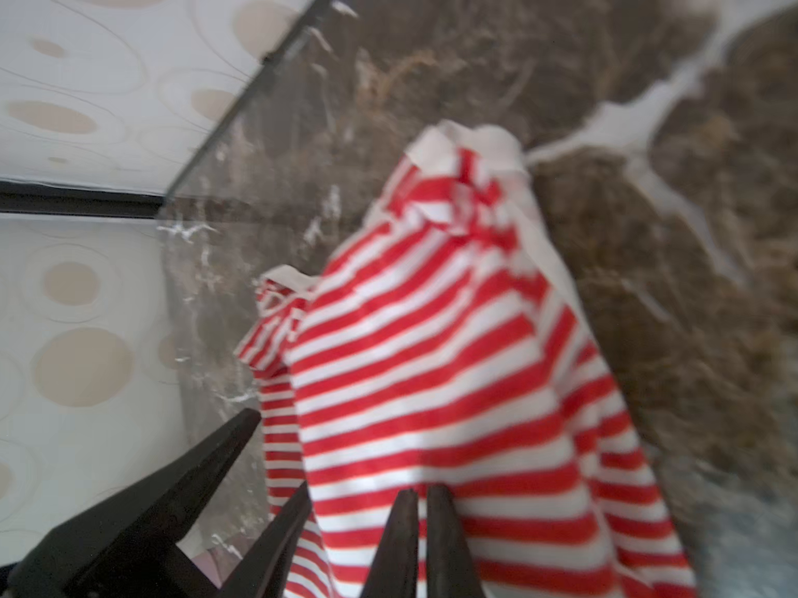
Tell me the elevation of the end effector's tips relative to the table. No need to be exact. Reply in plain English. The drop is 42 mm.
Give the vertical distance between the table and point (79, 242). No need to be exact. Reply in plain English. Its height is 81 mm.
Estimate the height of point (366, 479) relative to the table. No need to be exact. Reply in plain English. Its height is 43 mm.
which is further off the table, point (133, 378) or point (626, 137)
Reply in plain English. It's point (133, 378).
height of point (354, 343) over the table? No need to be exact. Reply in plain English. It's 37 mm up.
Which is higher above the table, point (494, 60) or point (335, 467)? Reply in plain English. Point (335, 467) is higher.
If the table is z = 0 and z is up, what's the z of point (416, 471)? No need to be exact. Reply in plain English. It's 40 mm up.
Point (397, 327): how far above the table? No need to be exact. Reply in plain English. Its height is 34 mm.
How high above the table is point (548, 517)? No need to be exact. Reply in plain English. Its height is 36 mm.
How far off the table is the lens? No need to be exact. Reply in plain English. The camera is at 102 mm.
